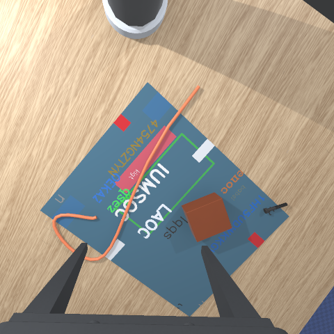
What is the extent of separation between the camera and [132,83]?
12.46 inches

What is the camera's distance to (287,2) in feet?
1.094

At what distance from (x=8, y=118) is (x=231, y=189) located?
38.2 centimetres

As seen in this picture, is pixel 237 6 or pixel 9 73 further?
pixel 237 6

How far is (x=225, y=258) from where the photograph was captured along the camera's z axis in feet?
1.314

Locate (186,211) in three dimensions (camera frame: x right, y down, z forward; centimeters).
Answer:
(3.1, 7.1, 33.9)

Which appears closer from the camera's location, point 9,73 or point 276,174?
point 9,73

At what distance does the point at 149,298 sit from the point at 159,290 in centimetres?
2.5

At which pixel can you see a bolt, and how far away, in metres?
(275, 207), 0.388 metres

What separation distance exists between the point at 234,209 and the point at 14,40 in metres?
0.438

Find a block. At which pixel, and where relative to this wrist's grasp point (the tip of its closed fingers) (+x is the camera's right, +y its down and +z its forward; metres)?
[207, 216], offset (0.078, 0.029, 0.210)

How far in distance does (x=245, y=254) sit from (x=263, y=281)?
0.075 meters

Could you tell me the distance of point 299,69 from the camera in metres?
0.357

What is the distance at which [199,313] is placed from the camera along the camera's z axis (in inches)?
16.42

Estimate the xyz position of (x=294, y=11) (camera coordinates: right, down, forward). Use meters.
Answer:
(0.194, -0.240, 0.338)

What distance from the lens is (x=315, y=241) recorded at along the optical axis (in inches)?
16.80

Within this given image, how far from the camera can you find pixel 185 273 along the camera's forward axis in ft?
1.289

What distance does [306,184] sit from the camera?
399 millimetres

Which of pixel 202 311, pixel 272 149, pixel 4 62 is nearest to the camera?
pixel 4 62
